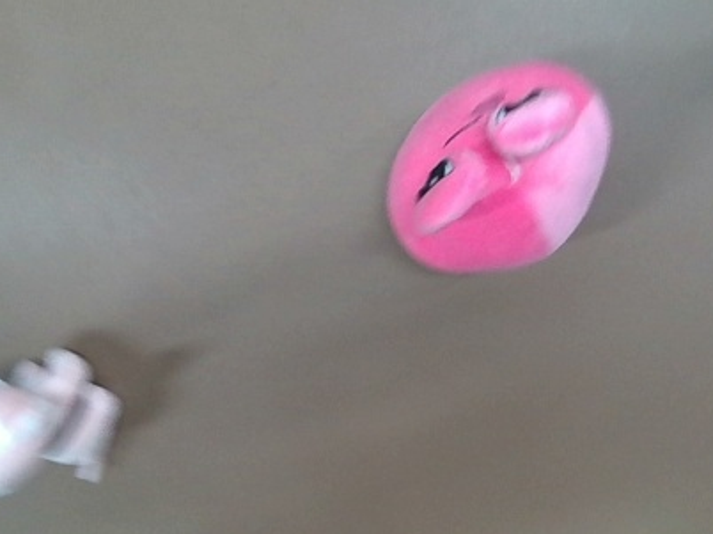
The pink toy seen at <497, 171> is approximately 166 millimetres in width.
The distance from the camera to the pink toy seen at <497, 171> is 472 millimetres.
